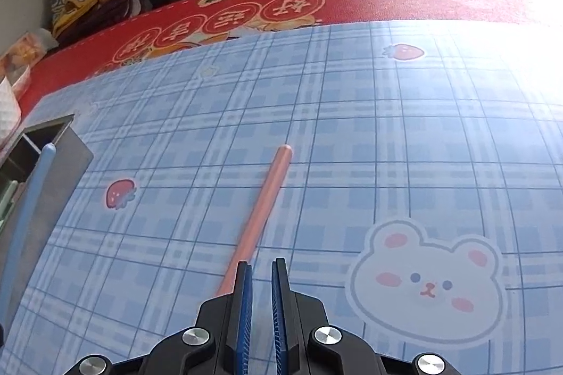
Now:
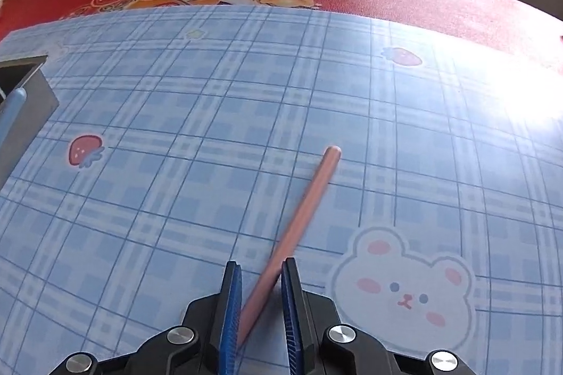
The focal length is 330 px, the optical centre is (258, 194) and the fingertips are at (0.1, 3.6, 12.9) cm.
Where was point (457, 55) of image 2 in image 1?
[459, 37]
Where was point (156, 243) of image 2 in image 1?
[187, 266]
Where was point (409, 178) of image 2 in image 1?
[421, 168]
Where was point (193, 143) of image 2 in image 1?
[214, 172]
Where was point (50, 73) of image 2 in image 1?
[82, 129]
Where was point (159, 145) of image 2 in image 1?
[184, 179]
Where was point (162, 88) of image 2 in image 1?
[183, 127]
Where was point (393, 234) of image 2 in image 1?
[409, 225]
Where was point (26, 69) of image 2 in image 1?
[58, 128]
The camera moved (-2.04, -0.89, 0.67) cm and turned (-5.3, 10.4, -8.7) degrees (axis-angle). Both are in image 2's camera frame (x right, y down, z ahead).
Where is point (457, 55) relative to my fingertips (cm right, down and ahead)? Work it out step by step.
Match in image 1: (459, 37)
Lens distortion: too large to triangulate
Estimated depth: about 21.0 cm
Right of the camera: about 15.8 cm
Down from the camera: about -11.1 cm
From the fingertips = (right, down, depth) - fingertips = (15.8, -11.1, 21.0) - (0.1, 3.6, 12.9) = (15.7, -14.7, 8.1) cm
Would closing now pinch that exact spot? no
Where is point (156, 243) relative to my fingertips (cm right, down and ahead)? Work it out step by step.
Match in image 1: (187, 266)
Lens distortion: small
Corrected for the turn = (187, 266) rotated by (5.3, -10.4, 8.7) degrees = (114, 221)
Disparity in x = 114 - 156 = -42 px
Pixels from centre = 114 - 258 = -144 px
Depth = (focal length * move right - pixels from centre * move ahead) / disparity = (330 * (-2.04) - (-144) * 0.67) / (-42) = (-673.2 - (-96.48)) / (-42) = -576.72 / (-42) = 13.7 cm
Right of the camera: about -4.4 cm
Down from the camera: about 2.1 cm
From the fingertips = (right, down, depth) - fingertips = (-4.4, 2.1, 13.7) - (0.1, 3.6, 12.9) = (-4.5, -1.5, 0.8) cm
Would closing now pinch that exact spot? maybe
